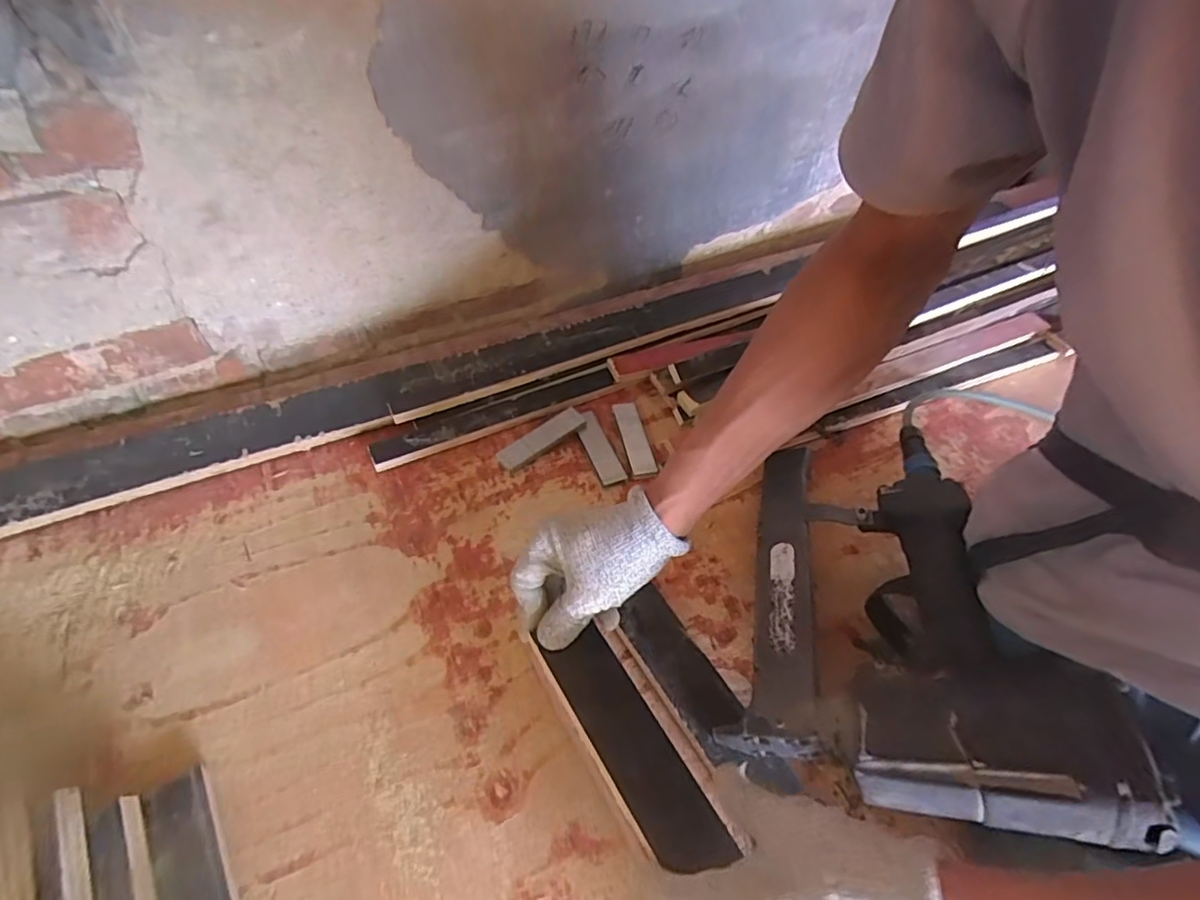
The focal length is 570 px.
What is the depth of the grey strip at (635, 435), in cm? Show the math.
Edges: (624, 403), (646, 476)
Physical span ≈ 8.4 cm
Apparent span = √((646 − 624)² + (476 − 403)²) = 76 px
Distance from the camera = focal length × physical span ÷ apparent span = 570 × 8.4 ÷ 76 = 63.0 cm
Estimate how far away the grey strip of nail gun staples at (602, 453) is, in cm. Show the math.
Edges: (583, 413), (618, 484)
Physical span ≈ 8.4 cm
Apparent span = √((618 − 583)² + (484 − 413)²) = 79 px
Distance from the camera = focal length × physical span ÷ apparent span = 570 × 8.4 ÷ 79 = 60.6 cm
